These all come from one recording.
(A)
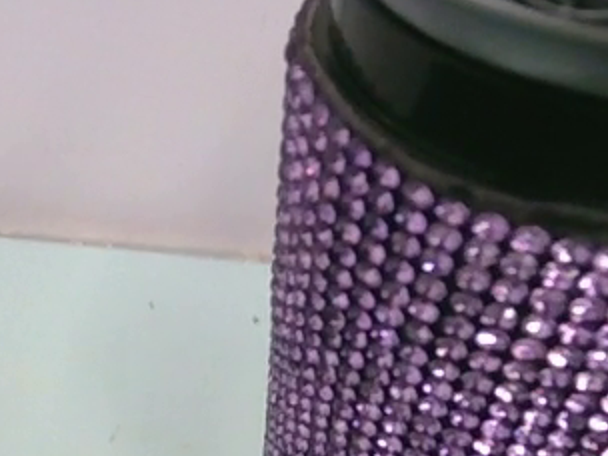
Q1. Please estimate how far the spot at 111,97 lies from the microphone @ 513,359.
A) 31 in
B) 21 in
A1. B) 21 in

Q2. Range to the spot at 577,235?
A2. 2 in

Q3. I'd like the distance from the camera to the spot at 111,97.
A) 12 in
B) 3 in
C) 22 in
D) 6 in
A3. C) 22 in

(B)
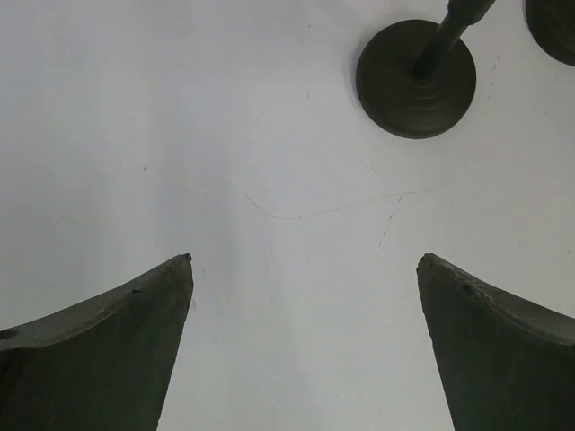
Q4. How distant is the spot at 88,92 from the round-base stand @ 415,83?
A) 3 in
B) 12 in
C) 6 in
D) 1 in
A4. B) 12 in

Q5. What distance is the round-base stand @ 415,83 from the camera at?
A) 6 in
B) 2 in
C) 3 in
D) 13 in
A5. D) 13 in

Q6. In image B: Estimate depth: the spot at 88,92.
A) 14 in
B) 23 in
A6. A) 14 in

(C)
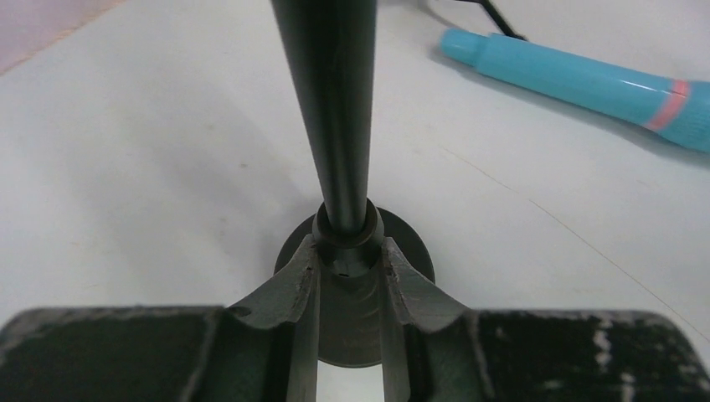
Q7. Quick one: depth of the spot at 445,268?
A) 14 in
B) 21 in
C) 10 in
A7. C) 10 in

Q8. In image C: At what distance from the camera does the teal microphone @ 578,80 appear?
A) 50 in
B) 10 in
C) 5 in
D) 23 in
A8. B) 10 in

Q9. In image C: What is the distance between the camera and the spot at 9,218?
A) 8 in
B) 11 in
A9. B) 11 in

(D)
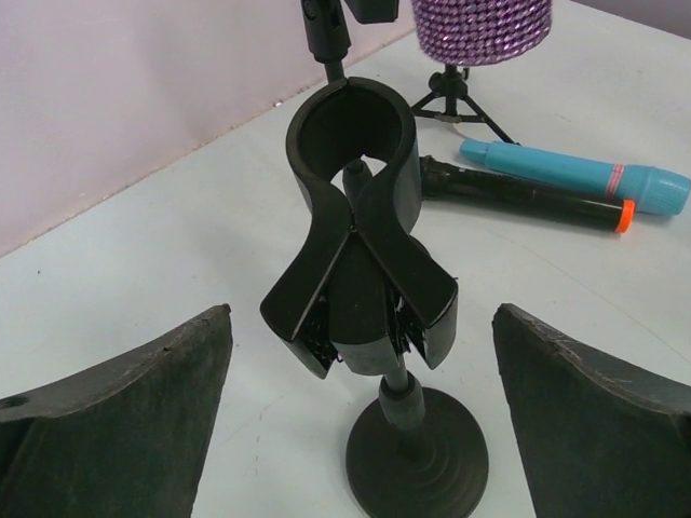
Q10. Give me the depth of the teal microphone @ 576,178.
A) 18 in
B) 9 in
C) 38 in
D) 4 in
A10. A) 18 in

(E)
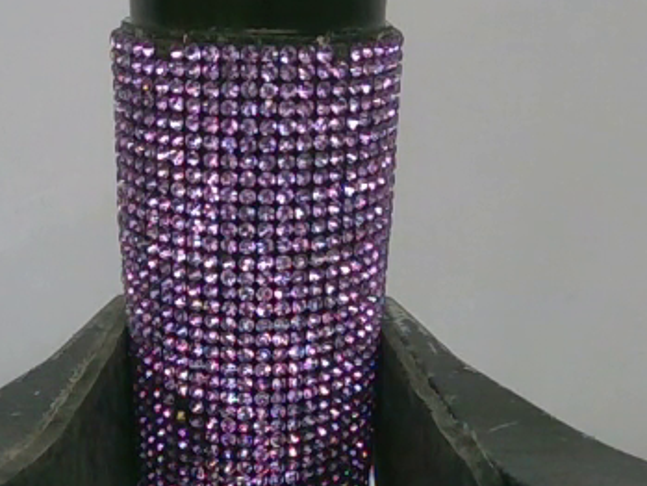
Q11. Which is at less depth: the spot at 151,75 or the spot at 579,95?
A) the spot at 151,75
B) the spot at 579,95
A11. A) the spot at 151,75

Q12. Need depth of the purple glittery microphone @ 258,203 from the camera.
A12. 4 in

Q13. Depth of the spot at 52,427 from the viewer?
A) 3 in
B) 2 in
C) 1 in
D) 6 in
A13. A) 3 in

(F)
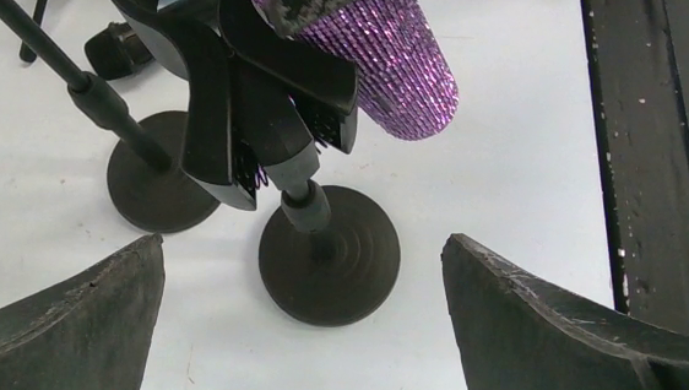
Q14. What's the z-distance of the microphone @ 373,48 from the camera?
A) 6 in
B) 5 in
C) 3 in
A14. A) 6 in

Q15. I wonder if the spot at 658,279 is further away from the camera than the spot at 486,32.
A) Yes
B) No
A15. B) No

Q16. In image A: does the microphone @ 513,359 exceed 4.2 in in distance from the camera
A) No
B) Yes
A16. A) No

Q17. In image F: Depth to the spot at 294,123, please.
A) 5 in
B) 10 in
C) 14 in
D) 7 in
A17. D) 7 in

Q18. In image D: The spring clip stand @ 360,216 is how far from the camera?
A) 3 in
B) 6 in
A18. B) 6 in

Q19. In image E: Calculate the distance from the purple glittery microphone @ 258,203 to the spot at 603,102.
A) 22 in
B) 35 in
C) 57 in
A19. A) 22 in

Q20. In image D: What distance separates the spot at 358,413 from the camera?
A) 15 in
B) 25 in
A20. A) 15 in

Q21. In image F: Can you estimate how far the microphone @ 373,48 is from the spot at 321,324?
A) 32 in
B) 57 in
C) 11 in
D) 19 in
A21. C) 11 in

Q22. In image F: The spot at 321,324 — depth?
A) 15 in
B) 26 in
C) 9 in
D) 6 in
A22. A) 15 in

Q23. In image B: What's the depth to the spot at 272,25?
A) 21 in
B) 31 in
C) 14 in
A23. C) 14 in

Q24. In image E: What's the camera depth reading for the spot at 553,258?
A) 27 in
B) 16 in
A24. A) 27 in

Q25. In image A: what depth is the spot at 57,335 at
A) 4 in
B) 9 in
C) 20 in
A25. C) 20 in

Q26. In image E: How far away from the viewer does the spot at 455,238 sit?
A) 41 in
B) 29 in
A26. B) 29 in

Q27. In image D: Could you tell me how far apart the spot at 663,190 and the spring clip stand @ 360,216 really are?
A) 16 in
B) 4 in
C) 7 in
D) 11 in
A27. A) 16 in

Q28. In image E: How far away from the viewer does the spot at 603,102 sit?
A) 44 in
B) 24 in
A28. B) 24 in

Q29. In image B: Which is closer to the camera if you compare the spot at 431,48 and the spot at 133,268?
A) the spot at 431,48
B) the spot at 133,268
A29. A) the spot at 431,48

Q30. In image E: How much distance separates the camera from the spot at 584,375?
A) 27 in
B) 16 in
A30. A) 27 in

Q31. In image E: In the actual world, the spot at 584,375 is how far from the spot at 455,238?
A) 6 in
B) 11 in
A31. A) 6 in

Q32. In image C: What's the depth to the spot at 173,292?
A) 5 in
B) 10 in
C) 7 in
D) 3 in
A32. B) 10 in

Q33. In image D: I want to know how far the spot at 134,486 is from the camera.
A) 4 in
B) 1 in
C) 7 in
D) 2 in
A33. A) 4 in

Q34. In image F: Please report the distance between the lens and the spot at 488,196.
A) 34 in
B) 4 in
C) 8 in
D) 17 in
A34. D) 17 in

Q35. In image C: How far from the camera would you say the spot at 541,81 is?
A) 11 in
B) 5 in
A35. A) 11 in

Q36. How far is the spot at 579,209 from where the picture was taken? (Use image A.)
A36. 2 in

